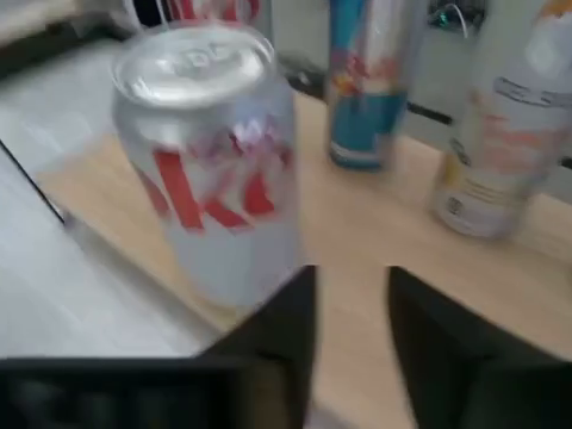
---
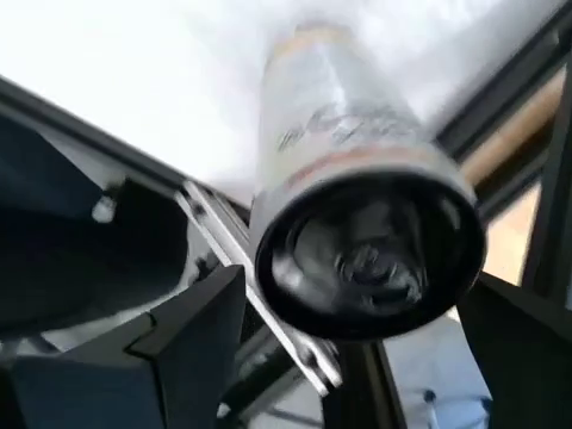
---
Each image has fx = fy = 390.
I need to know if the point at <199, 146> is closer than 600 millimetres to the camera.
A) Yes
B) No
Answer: A
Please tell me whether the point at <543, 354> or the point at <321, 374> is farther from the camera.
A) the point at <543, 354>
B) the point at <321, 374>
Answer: B
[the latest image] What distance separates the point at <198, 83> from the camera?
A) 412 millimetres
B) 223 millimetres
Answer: B
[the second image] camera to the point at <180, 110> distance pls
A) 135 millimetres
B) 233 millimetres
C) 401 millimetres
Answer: B
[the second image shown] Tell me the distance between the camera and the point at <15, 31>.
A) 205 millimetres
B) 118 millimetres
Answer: A
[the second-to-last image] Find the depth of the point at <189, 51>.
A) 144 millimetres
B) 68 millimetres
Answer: A
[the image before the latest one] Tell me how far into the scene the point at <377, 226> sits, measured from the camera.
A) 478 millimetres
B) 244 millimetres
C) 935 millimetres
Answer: B
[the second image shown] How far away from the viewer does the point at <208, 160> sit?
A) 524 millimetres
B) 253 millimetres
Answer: B
